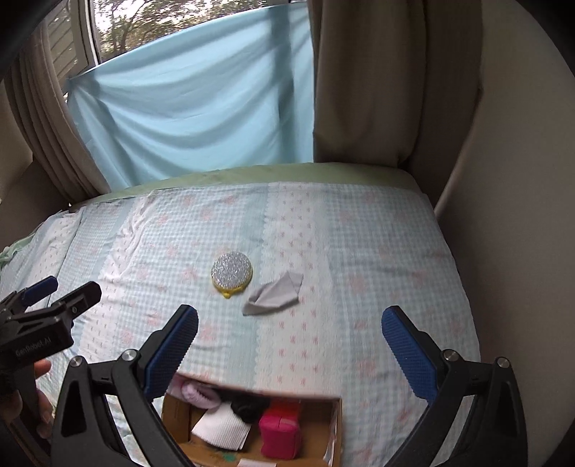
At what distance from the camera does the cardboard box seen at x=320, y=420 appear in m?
0.319 meters or so.

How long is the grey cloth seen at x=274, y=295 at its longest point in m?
Estimated 0.152 meters.

